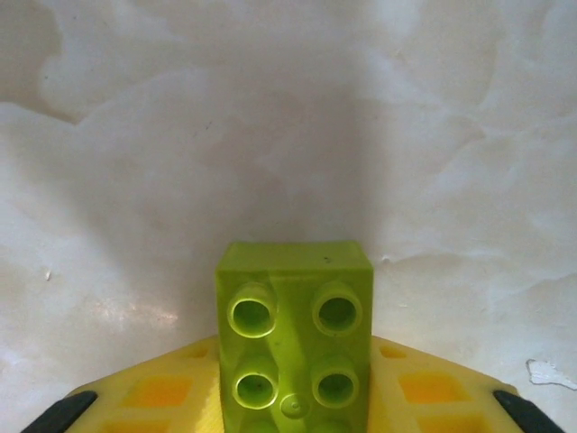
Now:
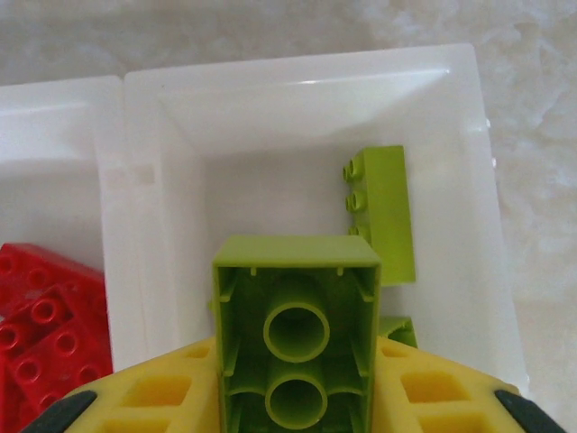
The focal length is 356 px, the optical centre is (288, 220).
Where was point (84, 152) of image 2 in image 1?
out of view
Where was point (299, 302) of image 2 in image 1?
moved
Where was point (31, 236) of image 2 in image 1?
out of view
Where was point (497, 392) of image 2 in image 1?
on the gripper
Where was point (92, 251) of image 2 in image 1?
out of view
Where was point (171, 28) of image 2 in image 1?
out of view
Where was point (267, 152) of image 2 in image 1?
out of view
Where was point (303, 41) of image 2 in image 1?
out of view
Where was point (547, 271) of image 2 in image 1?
out of view
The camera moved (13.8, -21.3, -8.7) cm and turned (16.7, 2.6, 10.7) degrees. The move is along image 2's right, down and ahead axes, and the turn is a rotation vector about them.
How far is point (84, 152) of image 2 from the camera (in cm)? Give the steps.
Match in image 1: out of view, so can't triangulate
Estimated depth ≈ 15.6 cm
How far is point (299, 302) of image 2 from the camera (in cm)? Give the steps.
Match in image 1: it moved, so can't triangulate
Estimated depth ≈ 7.1 cm
